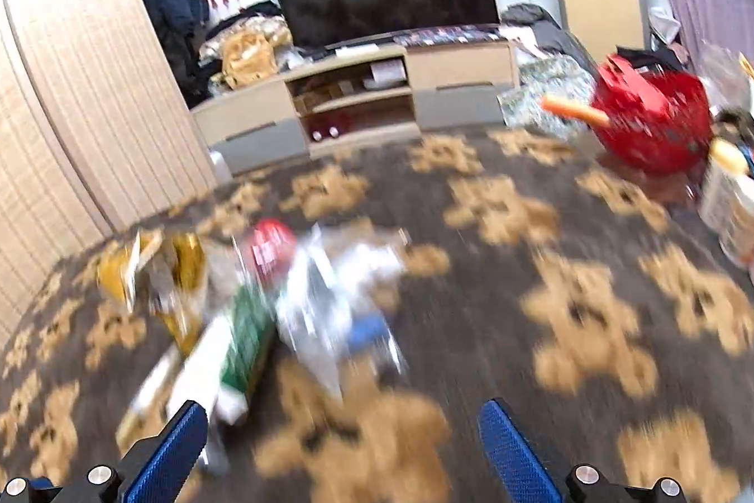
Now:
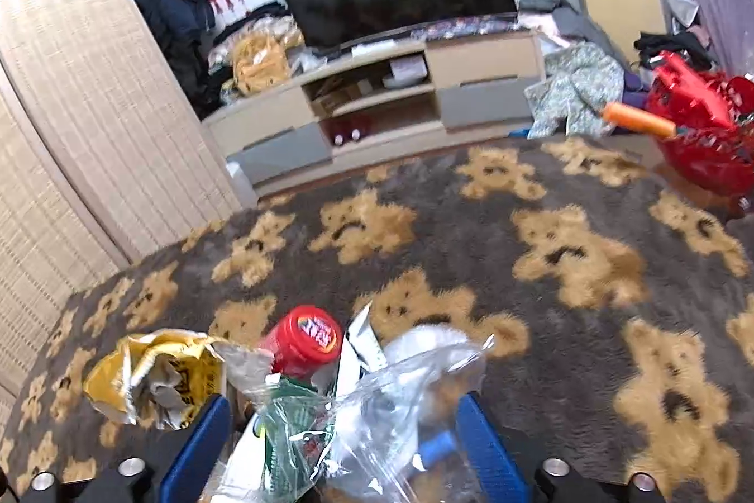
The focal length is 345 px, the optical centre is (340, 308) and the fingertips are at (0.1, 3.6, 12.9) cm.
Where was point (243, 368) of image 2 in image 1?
[220, 267]
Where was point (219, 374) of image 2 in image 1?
[202, 268]
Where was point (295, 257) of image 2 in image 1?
[268, 215]
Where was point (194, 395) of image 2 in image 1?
[183, 283]
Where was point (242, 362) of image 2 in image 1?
[220, 261]
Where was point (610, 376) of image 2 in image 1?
[519, 288]
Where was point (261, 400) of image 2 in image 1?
[231, 293]
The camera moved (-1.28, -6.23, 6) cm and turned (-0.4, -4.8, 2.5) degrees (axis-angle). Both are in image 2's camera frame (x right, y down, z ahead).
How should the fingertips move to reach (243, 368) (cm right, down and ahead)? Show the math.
Match in image 1: (220, 267)
Lens distortion: small
Corrected for the turn = (220, 267) rotated by (0.4, 4.8, -2.5) degrees = (250, 270)
Parallax in y = 270 - 368 = -98 px
Pixels from centre = 270 - 308 = -38 px
Depth = (focal length * move down - pixels from centre * move ahead) / parallax = (345 * (-6.23) - (-38) * 6) / (-98) = (-2149.35 - (-228)) / (-98) = -1921.35 / (-98) = 19.6 cm
Right of the camera: about -5.7 cm
Down from the camera: about 3.5 cm
Offset = (right, down, depth) - fingertips = (-5.7, 3.5, 19.6) - (0.1, 3.6, 12.9) = (-5.8, -0.1, 6.7) cm
Is that point where the fingertips would close? no
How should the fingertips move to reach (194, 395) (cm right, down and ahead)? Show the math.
Match in image 1: (183, 283)
Lens distortion: too large to triangulate
Depth: about 16.6 cm
Right of the camera: about -7.7 cm
Down from the camera: about 4.6 cm
Offset = (right, down, depth) - fingertips = (-7.7, 4.6, 16.6) - (0.1, 3.6, 12.9) = (-7.8, 1.0, 3.7) cm
Is that point where the fingertips would close? no
